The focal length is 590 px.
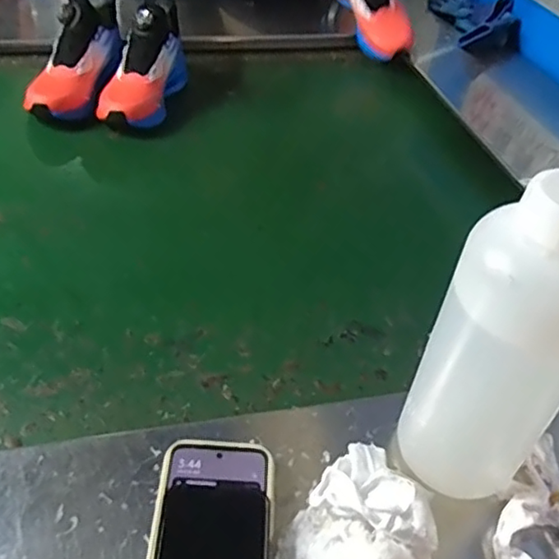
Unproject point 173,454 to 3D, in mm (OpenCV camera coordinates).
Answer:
(-79, 131, 446)

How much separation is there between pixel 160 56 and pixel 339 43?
380 millimetres

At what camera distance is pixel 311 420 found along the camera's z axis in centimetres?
49.3

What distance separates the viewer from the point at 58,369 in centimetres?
55.1

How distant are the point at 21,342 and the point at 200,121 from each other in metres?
0.48

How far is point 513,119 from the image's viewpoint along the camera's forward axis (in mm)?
1154

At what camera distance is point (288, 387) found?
557 millimetres

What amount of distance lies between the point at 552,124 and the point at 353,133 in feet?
1.15

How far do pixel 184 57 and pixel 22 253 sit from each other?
20.43 inches

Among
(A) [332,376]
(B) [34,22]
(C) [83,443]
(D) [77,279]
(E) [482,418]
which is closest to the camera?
(E) [482,418]

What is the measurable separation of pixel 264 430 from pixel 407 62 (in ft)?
2.61

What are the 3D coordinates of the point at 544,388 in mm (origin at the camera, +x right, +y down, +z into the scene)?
(163, 67, 371)

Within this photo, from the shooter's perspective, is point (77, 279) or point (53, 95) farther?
point (53, 95)

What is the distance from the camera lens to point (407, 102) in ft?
3.55

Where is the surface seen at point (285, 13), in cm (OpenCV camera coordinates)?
(1.3, -58.0, 128.5)

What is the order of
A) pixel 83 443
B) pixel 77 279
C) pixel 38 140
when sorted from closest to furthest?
pixel 83 443
pixel 77 279
pixel 38 140

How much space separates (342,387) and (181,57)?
69.0 centimetres

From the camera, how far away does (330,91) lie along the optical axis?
43.75 inches

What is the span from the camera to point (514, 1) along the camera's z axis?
111.7 cm

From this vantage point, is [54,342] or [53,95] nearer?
[54,342]

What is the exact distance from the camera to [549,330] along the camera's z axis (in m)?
0.34

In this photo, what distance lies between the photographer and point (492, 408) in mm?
387
